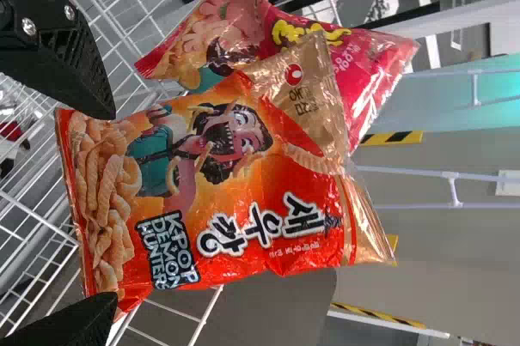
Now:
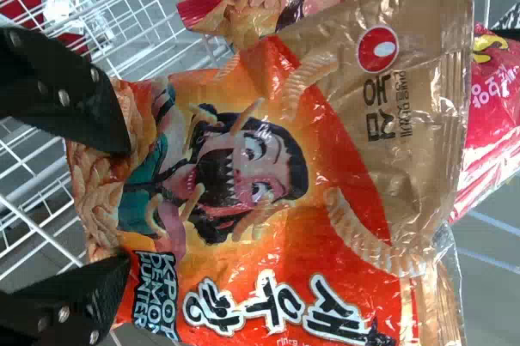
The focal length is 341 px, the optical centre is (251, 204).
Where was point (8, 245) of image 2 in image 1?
[29, 305]
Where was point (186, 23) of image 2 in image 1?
[144, 75]
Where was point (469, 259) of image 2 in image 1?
[414, 210]
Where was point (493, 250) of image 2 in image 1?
[429, 196]
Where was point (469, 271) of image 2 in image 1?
[418, 220]
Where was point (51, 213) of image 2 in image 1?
[58, 266]
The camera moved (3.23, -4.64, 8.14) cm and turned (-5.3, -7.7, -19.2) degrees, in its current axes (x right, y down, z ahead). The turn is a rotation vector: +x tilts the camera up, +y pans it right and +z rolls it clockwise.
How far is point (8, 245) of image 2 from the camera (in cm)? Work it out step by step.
Same point in image 1: (29, 305)
Lens distortion: small
Corrected for the turn = (29, 305) rotated by (5.3, 7.7, 19.2) degrees = (77, 202)
Disparity in x = 77 - 8 = 69 px
Pixels from centre = 77 - 251 = -174 px
Depth = (focal length × move right - pixels from centre × move ahead) / disparity = (341 × 3.23 - (-174) × 8.14) / 69 = (1101.43 - (-1416.36)) / 69 = 2517.79 / 69 = 36.5 cm
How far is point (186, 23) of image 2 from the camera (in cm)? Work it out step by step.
Same point in image 1: (144, 75)
Lens distortion: small
Corrected for the turn = (144, 75) rotated by (5.3, 7.7, 19.2) degrees = (242, 20)
Disparity in x = 242 - 186 = 56 px
Pixels from centre = 242 - 251 = -9 px
Depth = (focal length × move right - pixels from centre × move ahead) / disparity = (341 × 3.23 - (-9) × 8.14) / 56 = (1101.43 - (-73.26)) / 56 = 1174.69 / 56 = 21.0 cm
